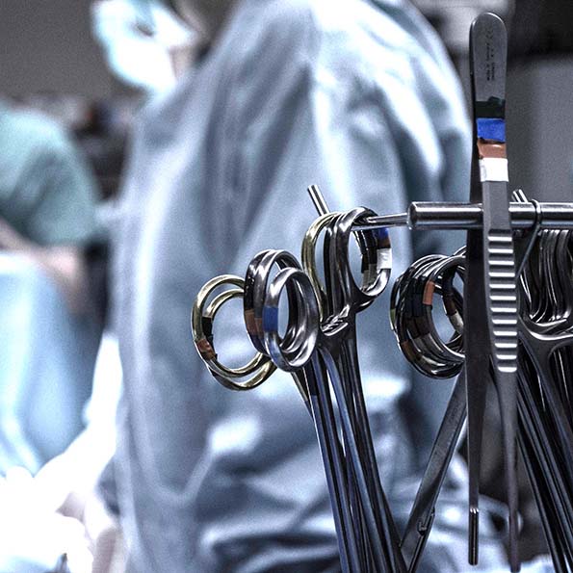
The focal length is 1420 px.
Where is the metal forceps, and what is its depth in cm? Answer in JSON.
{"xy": [491, 272], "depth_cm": 48.9}
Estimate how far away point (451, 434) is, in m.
0.543
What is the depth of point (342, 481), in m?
0.540
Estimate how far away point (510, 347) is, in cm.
48.0
